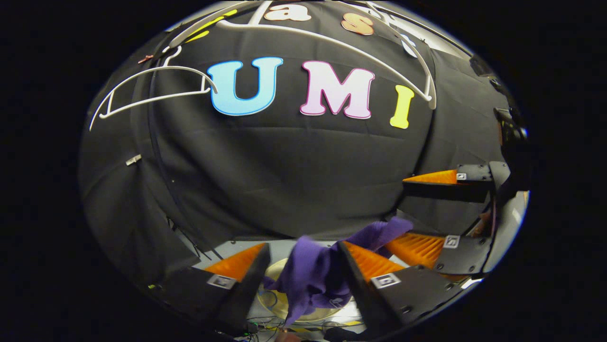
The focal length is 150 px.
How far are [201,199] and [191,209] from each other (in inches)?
6.52

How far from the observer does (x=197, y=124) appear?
1.686 ft

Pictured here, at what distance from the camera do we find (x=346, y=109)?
0.589 meters

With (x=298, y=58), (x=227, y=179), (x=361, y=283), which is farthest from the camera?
(x=227, y=179)

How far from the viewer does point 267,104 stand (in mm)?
529

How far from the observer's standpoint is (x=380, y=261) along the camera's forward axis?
8.9 centimetres

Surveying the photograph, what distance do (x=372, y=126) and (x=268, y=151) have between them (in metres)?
0.511

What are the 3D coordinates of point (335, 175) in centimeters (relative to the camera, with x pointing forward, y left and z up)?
(76.2, -17.1, -1.0)

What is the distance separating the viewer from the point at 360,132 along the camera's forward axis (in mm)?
650

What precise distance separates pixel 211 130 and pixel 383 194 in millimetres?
1057

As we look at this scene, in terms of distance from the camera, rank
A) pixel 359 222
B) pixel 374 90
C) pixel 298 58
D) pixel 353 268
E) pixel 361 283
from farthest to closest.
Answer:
pixel 359 222
pixel 374 90
pixel 298 58
pixel 353 268
pixel 361 283

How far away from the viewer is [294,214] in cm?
88.3

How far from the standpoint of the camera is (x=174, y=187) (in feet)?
2.190

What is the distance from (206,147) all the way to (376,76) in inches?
34.54

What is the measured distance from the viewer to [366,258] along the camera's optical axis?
0.320ft

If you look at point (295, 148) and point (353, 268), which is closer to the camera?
point (353, 268)

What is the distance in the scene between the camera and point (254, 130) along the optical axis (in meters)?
0.584

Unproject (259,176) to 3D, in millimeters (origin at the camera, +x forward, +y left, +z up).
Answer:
(707, 206, -15)

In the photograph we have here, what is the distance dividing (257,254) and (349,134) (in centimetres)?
66.0

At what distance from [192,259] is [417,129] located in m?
1.869

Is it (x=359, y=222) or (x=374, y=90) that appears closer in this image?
(x=374, y=90)

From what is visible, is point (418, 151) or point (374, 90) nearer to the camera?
point (374, 90)

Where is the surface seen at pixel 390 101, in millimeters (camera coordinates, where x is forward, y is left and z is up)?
(578, -434, 402)
